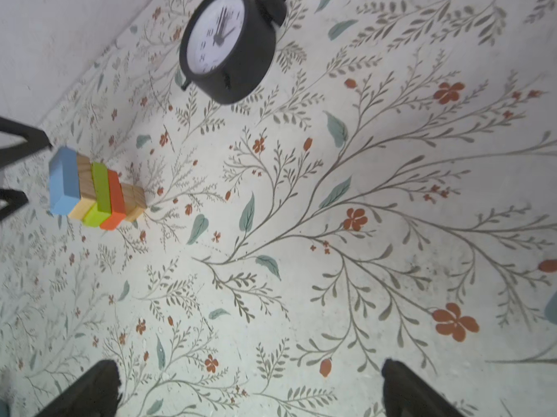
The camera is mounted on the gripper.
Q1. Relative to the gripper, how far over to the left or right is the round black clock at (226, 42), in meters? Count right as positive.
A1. -0.019

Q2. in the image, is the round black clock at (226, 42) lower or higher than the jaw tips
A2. Higher

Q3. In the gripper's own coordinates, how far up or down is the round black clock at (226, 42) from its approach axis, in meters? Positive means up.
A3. 0.109

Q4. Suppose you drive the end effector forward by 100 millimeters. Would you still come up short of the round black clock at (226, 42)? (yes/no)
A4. Yes

